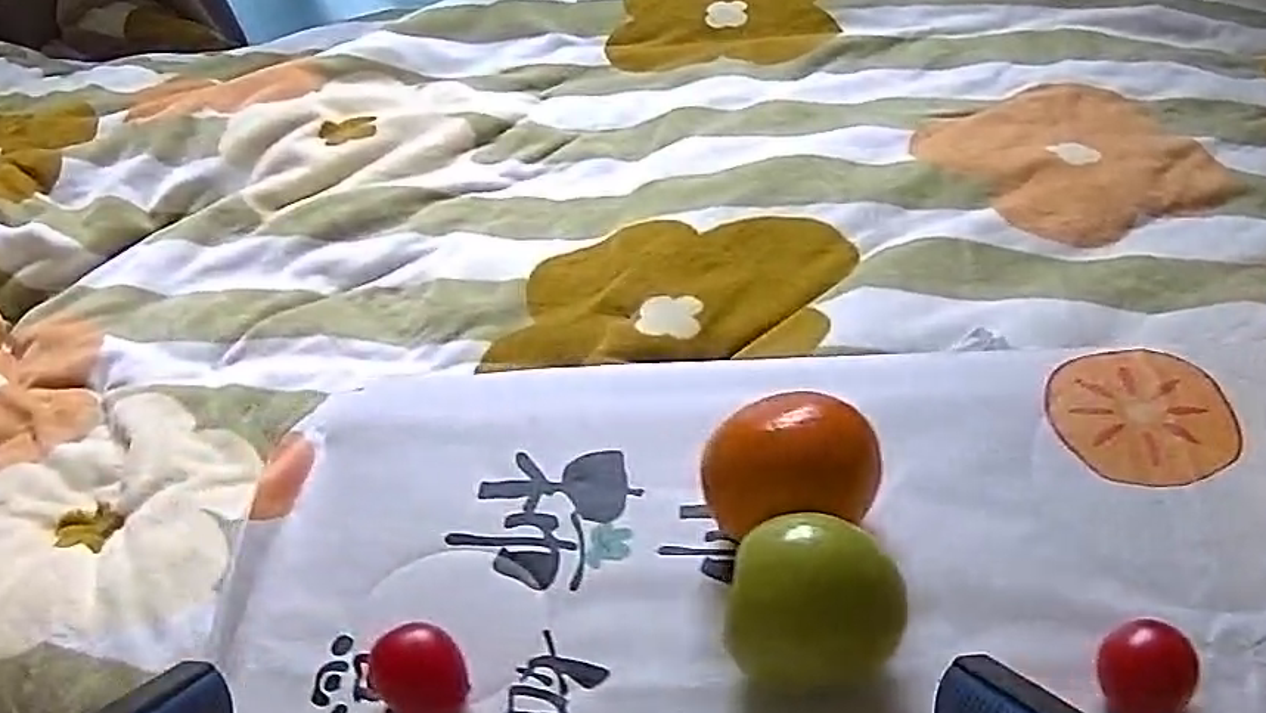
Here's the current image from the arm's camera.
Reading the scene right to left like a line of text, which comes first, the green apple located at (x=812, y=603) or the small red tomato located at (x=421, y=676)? the green apple
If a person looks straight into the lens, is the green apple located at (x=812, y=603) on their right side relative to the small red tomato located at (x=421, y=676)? no
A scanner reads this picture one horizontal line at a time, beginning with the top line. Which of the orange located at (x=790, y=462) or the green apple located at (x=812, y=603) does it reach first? the orange
